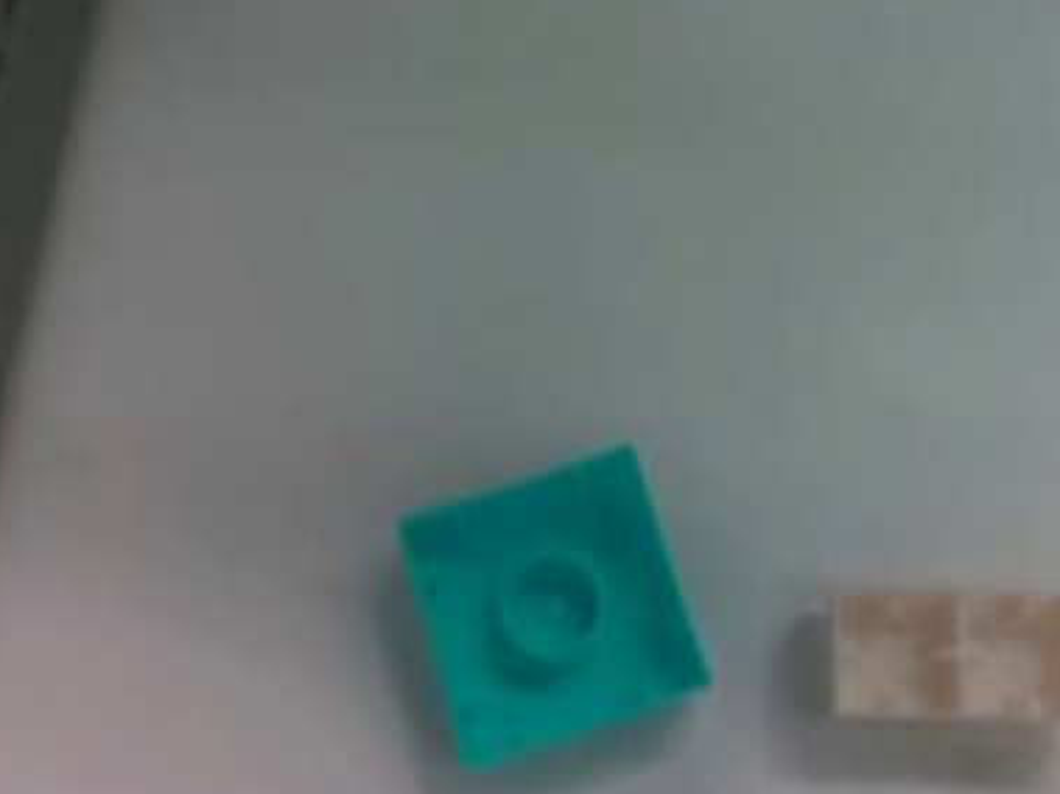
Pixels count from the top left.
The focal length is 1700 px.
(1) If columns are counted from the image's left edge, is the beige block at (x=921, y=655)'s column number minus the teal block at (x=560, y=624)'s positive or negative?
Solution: positive
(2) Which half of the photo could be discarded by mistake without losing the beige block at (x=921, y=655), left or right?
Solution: left
